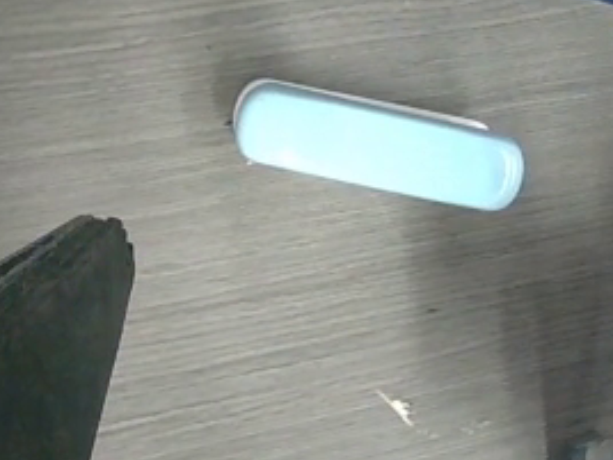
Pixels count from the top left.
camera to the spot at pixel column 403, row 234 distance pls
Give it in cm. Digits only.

37.5

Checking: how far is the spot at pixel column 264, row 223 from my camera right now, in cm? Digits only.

36.4

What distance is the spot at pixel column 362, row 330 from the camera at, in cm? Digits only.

38.2

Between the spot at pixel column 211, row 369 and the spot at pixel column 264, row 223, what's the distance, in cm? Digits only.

6.3

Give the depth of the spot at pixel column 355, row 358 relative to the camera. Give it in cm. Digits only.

38.5

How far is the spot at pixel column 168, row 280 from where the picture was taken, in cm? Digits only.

36.3

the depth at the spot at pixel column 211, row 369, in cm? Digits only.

37.6

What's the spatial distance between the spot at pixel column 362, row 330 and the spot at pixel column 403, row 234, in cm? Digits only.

4.4

